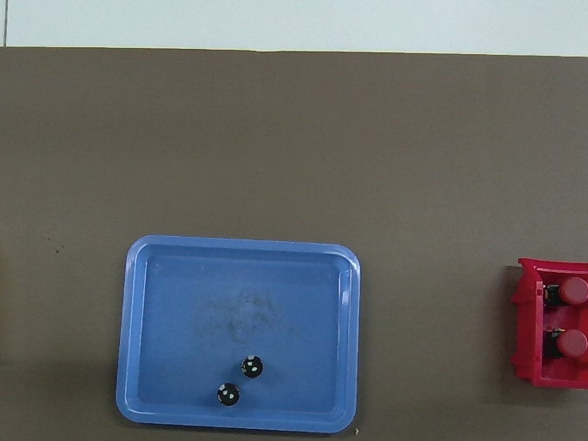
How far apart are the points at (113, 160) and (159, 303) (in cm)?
22.8
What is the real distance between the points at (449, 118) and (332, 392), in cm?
44.8
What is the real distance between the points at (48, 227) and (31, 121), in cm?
16.5
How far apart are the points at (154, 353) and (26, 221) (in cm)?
27.6
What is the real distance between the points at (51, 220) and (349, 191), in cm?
44.7
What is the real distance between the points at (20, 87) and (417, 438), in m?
0.787
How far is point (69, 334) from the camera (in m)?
0.851
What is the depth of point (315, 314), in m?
0.851
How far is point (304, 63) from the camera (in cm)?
89.2
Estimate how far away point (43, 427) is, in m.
0.839
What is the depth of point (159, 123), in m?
0.888
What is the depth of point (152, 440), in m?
0.837
